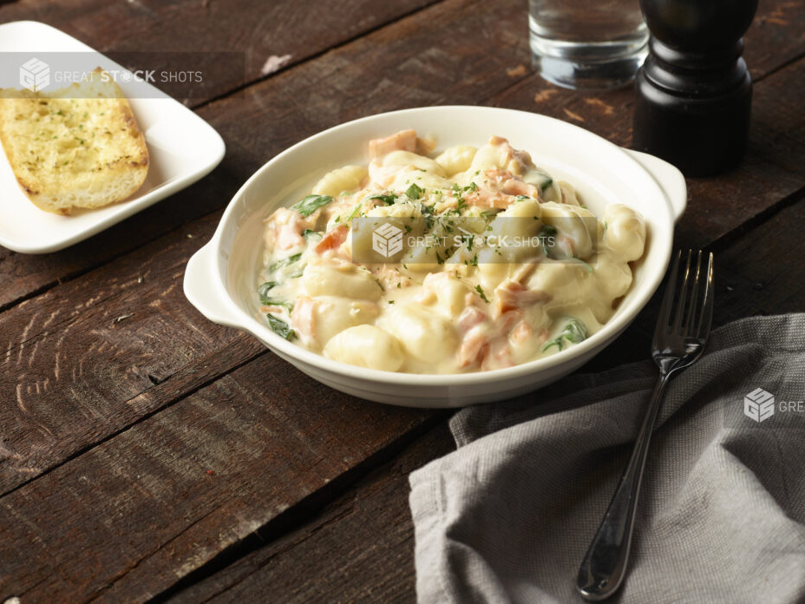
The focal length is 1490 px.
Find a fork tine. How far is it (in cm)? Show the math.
Pixel: (706, 301)
Edges: (703, 338), (711, 253)
Size in the image = sqrt((711 - 703)^2 + (338 - 253)^2) = 85 px
True size ≈ 3.9 cm
Distance from the camera = focal length * true size / size in the image = 1490 * 3.9 / 85 = 68.4 cm
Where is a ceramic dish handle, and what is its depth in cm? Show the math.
Pixel: (207, 287)
Edges: (196, 252), (224, 324)
Size in the image = sqrt((224 - 196)^2 + (324 - 252)^2) = 77 px
True size ≈ 3.4 cm
Distance from the camera = focal length * true size / size in the image = 1490 * 3.4 / 77 = 65.8 cm
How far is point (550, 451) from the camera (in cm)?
61.5
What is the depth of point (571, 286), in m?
0.645
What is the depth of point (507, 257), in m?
0.650
